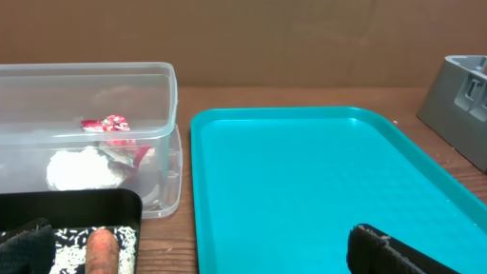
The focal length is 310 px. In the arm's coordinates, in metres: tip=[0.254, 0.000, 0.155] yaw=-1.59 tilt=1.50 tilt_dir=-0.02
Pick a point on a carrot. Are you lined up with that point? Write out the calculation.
Carrot: at (103, 248)
Where the gripper would land if lowered straight down: below the image
Offset right in the image ≈ -0.076 m
Offset up in the image ≈ 0.103 m
Image right, in the arm's axes = (cos(yaw), sin(yaw)) = (cos(-1.59), sin(-1.59)) = (-0.019, -1.000)
Image up, in the arm's axes = (-sin(yaw), cos(yaw)) = (1.000, -0.019)
Move = offset right × image right + offset up × image up = -0.076 × (-0.019, -1.000) + 0.103 × (1.000, -0.019) = (0.104, 0.074) m
Target = tip + move = (0.254, 0.000) + (0.104, 0.074) = (0.358, 0.074) m
Length of the move = √(0.104² + 0.074²) = 0.128 m
Lined up (within 0.02 m)? 0.128 ≥ 0.02, so no
